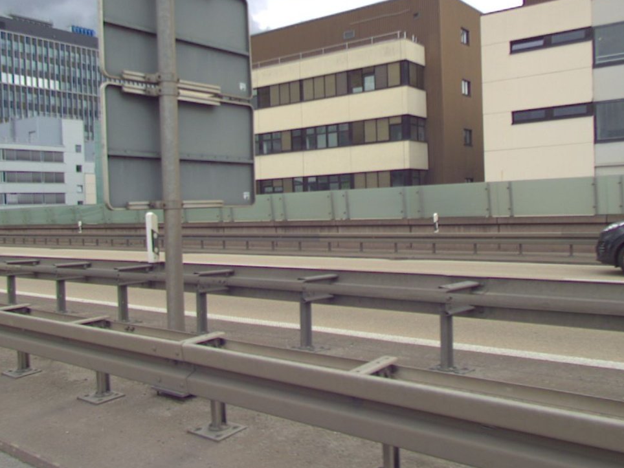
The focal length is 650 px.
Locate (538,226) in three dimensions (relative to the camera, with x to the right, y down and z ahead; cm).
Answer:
(639, -22, 1853)

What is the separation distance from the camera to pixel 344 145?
62762 mm

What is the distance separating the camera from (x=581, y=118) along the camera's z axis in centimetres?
3627

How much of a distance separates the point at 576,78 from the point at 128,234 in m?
25.6

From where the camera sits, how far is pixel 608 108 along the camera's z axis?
127 feet

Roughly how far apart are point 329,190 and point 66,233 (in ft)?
117

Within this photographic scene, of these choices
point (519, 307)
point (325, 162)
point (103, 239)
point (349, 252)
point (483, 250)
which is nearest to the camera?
point (519, 307)

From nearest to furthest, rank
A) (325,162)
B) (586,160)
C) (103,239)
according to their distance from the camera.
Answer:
(103,239), (586,160), (325,162)

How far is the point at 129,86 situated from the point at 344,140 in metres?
58.8

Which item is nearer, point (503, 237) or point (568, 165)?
point (503, 237)

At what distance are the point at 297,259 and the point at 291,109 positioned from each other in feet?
123

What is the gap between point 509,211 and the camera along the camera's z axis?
1913cm

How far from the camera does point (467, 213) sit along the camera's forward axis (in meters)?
19.9

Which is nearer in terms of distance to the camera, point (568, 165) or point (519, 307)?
point (519, 307)

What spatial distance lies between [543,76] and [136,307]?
110ft

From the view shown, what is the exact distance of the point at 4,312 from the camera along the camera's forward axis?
853 cm

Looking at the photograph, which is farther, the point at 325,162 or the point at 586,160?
the point at 325,162

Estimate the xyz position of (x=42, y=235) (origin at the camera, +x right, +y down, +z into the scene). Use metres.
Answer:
(-15.74, 0.12, 37.13)

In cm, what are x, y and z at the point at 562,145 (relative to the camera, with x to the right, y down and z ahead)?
(1414, -483, 3690)

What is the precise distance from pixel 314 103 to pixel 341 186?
753cm

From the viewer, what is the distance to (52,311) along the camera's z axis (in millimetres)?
8620

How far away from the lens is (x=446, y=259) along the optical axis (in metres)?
18.7

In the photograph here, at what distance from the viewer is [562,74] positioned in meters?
36.7
